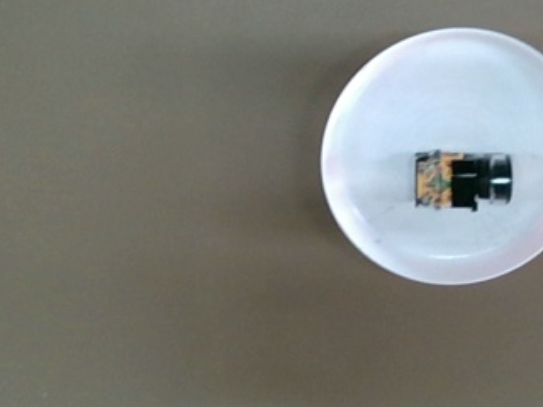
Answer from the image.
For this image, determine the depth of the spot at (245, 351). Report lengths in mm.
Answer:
About 541mm.
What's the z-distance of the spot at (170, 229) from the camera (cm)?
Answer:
About 51.4cm.
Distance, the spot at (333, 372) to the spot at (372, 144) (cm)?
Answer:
About 19.5cm.
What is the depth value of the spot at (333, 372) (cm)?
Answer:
About 53.5cm.
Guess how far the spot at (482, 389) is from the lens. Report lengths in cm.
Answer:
About 51.9cm.
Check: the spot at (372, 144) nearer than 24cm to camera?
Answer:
No.
